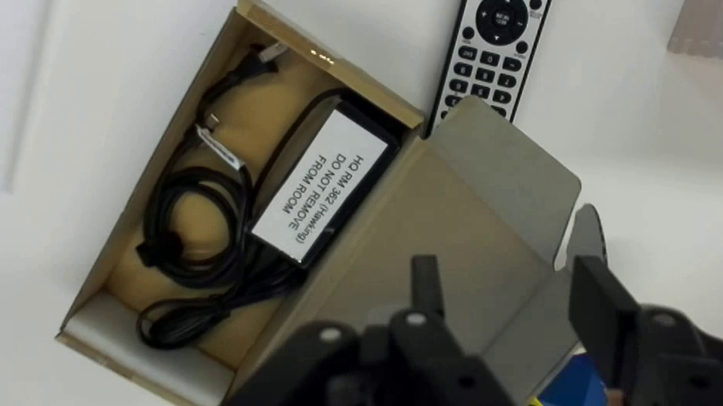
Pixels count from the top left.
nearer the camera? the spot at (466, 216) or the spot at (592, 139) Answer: The spot at (466, 216)
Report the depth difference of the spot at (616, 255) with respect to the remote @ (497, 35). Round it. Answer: ~5 centimetres
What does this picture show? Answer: It shows an open cardboard box holding a power adapter and black cables, with a remote control nearby on a white surface.
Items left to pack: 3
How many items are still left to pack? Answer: 3 items
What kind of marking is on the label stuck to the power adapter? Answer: It has dark printed capital lettering on a plain white background.
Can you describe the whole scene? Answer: An open cardboard box sits on a white surface, with coiled black cables and a labeled black power adapter inside. A remote control with many buttons lies beside the box near the top. Dark, blurry gripper parts reach in from the bottom edge, with something blue and yellow partly visible behind them.
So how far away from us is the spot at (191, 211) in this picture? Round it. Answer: ~39 centimetres
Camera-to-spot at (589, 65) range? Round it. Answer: ~35 centimetres
